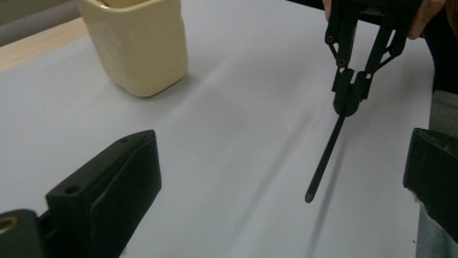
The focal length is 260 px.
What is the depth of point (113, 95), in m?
0.313
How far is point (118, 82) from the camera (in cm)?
30.7
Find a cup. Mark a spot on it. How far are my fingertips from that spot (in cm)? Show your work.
Where the fingertips would meet: pixel (278, 139), depth ≈ 11.4 cm
Cup: pixel (135, 27), depth ≈ 24.9 cm
Forward = object depth - fingertip depth = 24.9 - 11.4 = 13.5 cm
Right of the fingertips ≈ -12.5 cm
Down from the fingertips ≈ -9.8 cm
Distance = sqrt(forward^2 + right^2 + down^2) = sqrt(13.5^2 + (-12.5)^2 + (-9.8)^2) = 20.8 cm
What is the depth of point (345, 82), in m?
0.230
